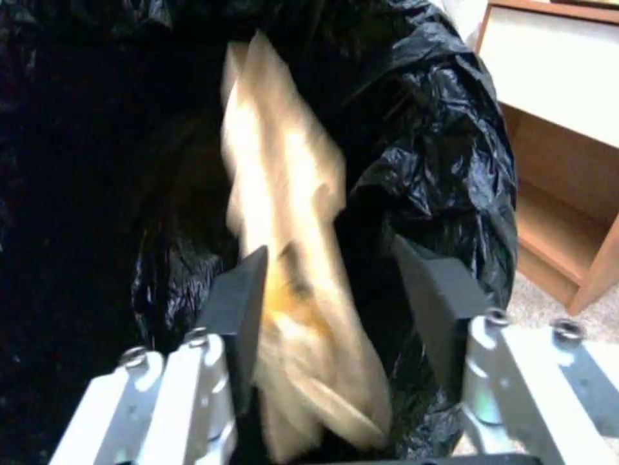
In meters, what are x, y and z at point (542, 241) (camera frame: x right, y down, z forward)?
(0.573, 0.023, 0.772)

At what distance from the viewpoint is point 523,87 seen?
70.7 cm

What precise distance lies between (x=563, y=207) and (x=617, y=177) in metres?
0.120

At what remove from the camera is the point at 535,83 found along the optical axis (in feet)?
2.248

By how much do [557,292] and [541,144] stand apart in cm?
38.3

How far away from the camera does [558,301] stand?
0.722 m

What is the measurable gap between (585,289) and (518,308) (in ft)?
0.443

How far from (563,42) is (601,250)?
1.068 ft

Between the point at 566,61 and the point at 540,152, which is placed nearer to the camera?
the point at 566,61

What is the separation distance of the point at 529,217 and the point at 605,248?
217 millimetres

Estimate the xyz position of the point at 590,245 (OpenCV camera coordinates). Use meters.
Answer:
(0.670, 0.029, 0.748)

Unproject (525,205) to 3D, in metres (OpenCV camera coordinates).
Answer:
(0.614, -0.050, 0.894)

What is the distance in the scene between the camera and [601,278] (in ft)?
2.273

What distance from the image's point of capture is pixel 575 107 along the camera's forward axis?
2.074ft

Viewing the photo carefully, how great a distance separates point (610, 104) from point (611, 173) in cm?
29.0

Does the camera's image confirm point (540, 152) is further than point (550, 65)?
Yes

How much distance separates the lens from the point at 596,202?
2.709 feet

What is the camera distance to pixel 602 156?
80.0cm

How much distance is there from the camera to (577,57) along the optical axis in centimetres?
61.8

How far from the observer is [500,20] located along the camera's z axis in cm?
72.8
